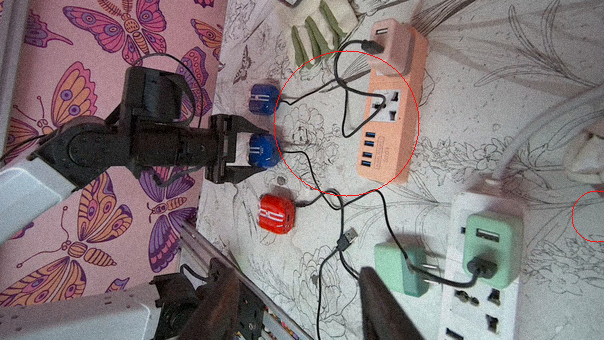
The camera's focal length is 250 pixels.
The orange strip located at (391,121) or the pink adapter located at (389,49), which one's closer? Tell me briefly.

The pink adapter, by the look of it.

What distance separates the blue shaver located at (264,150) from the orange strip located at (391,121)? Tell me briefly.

About 226 mm apart.

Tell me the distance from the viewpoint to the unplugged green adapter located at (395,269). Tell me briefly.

About 254 mm from the camera.

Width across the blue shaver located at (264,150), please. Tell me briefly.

Looks like 61 mm.

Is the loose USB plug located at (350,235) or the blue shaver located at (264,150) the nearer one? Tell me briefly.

The loose USB plug, it seems.

